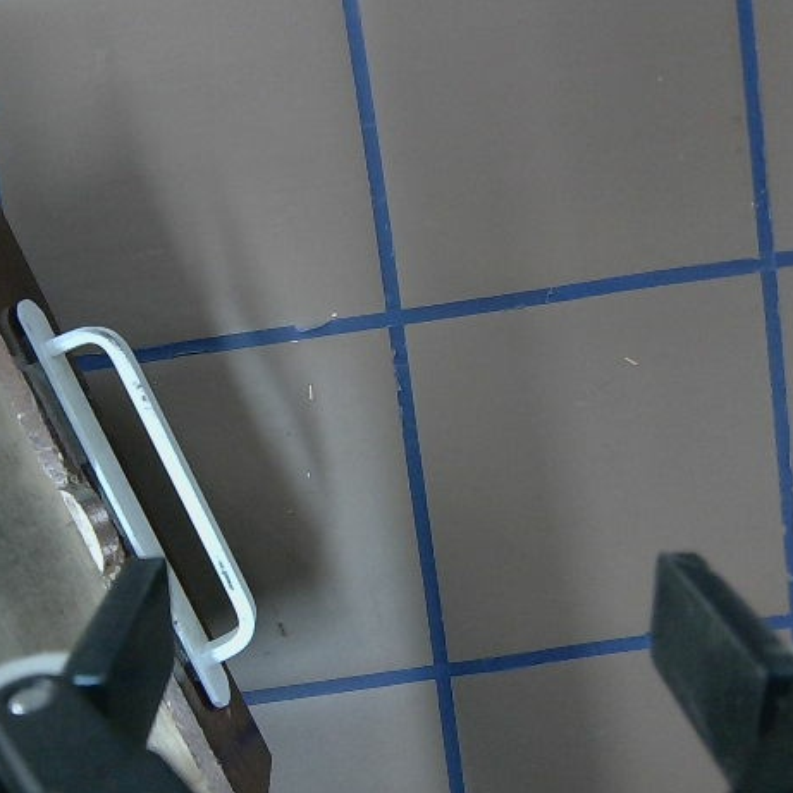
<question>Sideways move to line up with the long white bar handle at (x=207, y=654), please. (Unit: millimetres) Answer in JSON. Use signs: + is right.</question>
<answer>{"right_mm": -81}</answer>
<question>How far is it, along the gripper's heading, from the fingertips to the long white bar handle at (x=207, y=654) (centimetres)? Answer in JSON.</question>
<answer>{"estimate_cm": 18.2}</answer>
